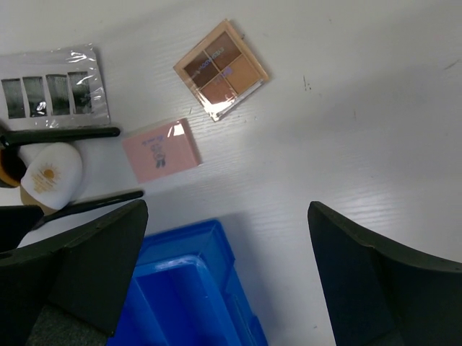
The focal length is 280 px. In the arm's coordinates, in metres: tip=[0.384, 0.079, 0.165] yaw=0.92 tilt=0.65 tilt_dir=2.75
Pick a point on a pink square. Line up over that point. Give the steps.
Pink square: at (162, 151)
Where the gripper would land: (261, 155)
Offset right in the image ≈ -0.102 m
Offset up in the image ≈ 0.002 m
Image right, in the arm's axes = (cos(yaw), sin(yaw)) = (cos(0.92), sin(0.92)) = (0.606, 0.796)
Image up, in the arm's axes = (-sin(yaw), cos(yaw)) = (-0.796, 0.606)
Move = offset right × image right + offset up × image up = -0.102 × (0.606, 0.796) + 0.002 × (-0.796, 0.606) = (-0.063, -0.080) m
New position = tip + move = (0.384, 0.079) + (-0.063, -0.080) = (0.321, -0.001) m
Distance to move = √((-0.063)² + (-0.080)²) = 0.102 m
Lined up before moving (within 0.02 m)? 0.102 ≥ 0.02, so no
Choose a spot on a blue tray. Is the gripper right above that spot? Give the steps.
Blue tray: at (186, 300)
Where the gripper would land: (261, 155)
Offset right in the image ≈ -0.089 m
Offset up in the image ≈ -0.187 m
Image right, in the arm's axes = (cos(yaw), sin(yaw)) = (cos(0.92), sin(0.92)) = (0.606, 0.796)
Image up, in the arm's axes = (-sin(yaw), cos(yaw)) = (-0.796, 0.606)
Move = offset right × image right + offset up × image up = -0.089 × (0.606, 0.796) + (-0.187) × (-0.796, 0.606) = (0.095, -0.184) m
New position = tip + move = (0.384, 0.079) + (0.095, -0.184) = (0.479, -0.105) m
Distance to move = √(0.095² + (-0.184)²) = 0.207 m
Lined up (within 0.02 m)? 0.207 ≥ 0.02, so no
